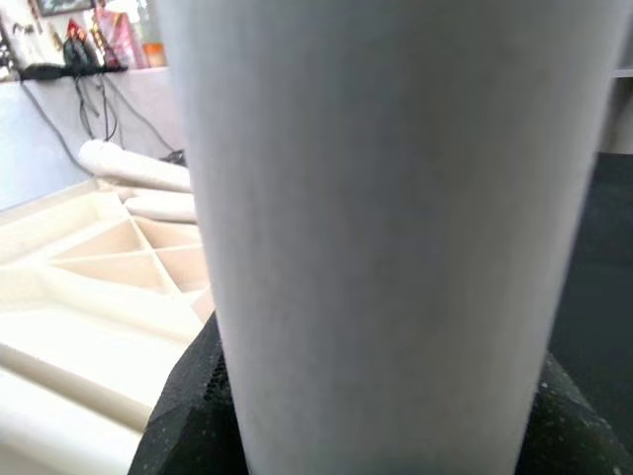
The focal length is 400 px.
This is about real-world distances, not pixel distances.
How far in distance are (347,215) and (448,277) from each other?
1.4 centimetres

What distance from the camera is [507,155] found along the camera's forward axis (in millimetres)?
40

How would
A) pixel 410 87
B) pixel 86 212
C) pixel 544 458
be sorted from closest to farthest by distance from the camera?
pixel 410 87, pixel 544 458, pixel 86 212

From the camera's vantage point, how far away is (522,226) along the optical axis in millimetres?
45

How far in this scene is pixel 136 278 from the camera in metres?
0.29

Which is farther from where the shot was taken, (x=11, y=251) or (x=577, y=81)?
(x=11, y=251)

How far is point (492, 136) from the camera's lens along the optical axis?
0.04m

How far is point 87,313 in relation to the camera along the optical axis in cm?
26.8

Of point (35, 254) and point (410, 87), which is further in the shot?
point (35, 254)

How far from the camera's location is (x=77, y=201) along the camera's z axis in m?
0.44

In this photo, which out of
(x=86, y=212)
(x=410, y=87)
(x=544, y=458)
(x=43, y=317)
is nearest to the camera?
(x=410, y=87)

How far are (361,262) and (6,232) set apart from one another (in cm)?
45.4

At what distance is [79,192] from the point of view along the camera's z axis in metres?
0.45

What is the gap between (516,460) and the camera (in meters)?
0.06

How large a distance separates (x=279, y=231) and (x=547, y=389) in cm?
5.0

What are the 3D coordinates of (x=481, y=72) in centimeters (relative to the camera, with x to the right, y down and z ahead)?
(1.5, -1.5, 3.7)

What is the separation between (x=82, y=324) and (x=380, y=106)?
0.28 m

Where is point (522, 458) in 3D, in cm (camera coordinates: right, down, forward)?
(3.1, 3.4, 6.1)

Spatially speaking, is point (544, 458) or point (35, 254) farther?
point (35, 254)

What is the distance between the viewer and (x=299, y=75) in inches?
1.52

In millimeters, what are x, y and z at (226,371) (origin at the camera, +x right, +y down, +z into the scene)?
(-15, 22, 64)
